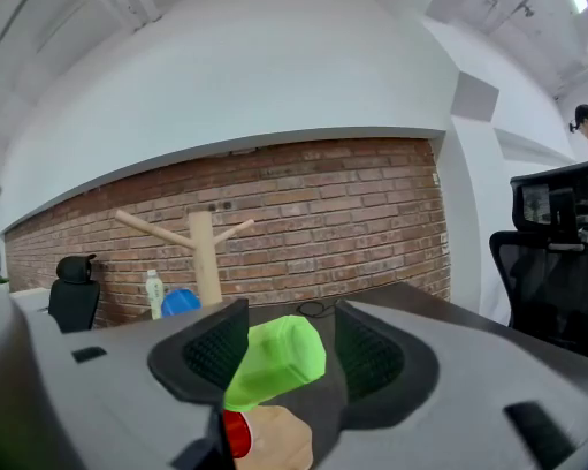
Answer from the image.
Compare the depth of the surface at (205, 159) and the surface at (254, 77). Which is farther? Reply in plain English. The surface at (205, 159), it's more distant.
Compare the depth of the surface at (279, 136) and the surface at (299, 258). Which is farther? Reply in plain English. The surface at (299, 258), it's more distant.
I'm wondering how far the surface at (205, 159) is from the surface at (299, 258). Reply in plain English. Best guess: 621 mm.
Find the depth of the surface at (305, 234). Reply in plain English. 726 mm.
